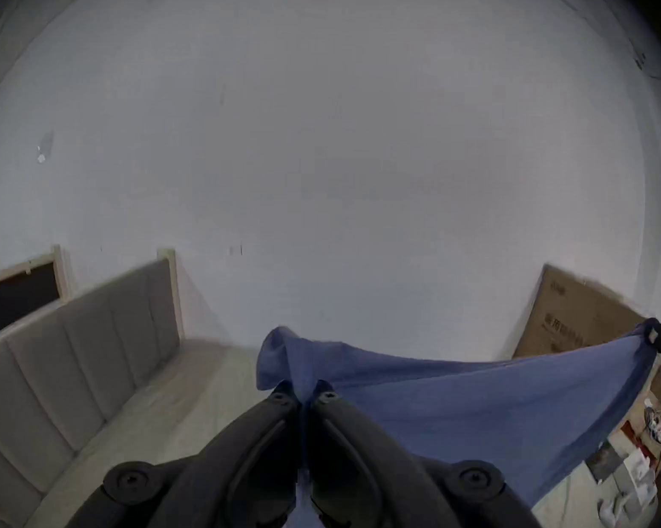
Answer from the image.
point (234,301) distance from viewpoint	0.84 meters
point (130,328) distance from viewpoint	0.54 meters
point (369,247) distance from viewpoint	0.79 meters
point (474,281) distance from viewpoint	0.81 meters
